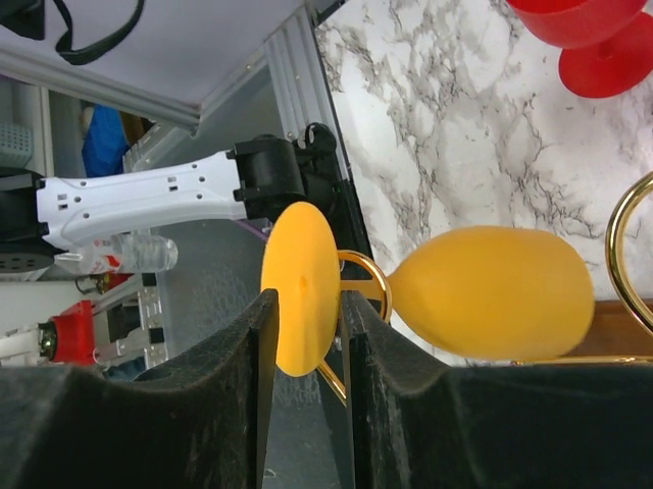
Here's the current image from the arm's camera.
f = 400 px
In three-dimensional space, how far apart are the surface at (137,218) and the surface at (231,366)?
[A] 15 inches
[B] 29 inches
=> A
Depth reading at the surface at (351,205)?
[A] 10 inches
[B] 20 inches
[C] 5 inches
=> B
At what distance from the camera does the surface at (54,276) appear?
[A] 80 inches
[B] 153 inches
=> A
How far does the camera sit from the surface at (612,32)?
[A] 15 inches
[B] 10 inches
=> B
Which is further into the scene, the surface at (501,403) or the surface at (137,218)?
[A] the surface at (137,218)
[B] the surface at (501,403)
=> A
Which has the larger distance to the camera, the surface at (40,355) or the surface at (231,366)?
[A] the surface at (231,366)
[B] the surface at (40,355)
=> B
how far is it the surface at (54,276) to the surface at (612,32)
[A] 172 inches
[B] 94 inches
=> B
Please estimate how far the surface at (40,355) lies from the surface at (351,205).
[A] 32 inches
[B] 15 inches
[C] 7 inches
=> A
